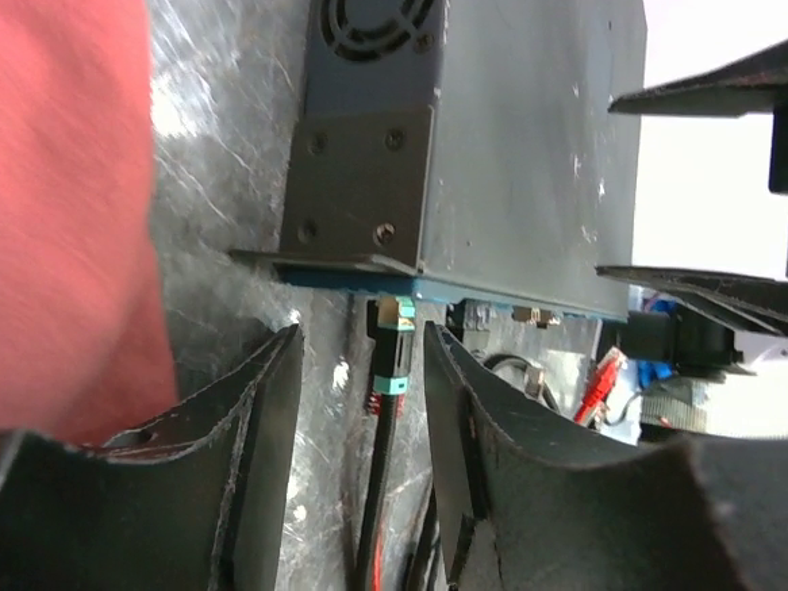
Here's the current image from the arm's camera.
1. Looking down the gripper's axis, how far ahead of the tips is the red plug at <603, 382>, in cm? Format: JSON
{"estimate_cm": 8.6}
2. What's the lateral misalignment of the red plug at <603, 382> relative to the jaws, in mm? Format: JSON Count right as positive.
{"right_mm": 162}
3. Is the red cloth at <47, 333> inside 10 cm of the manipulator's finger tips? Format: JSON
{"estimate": true}
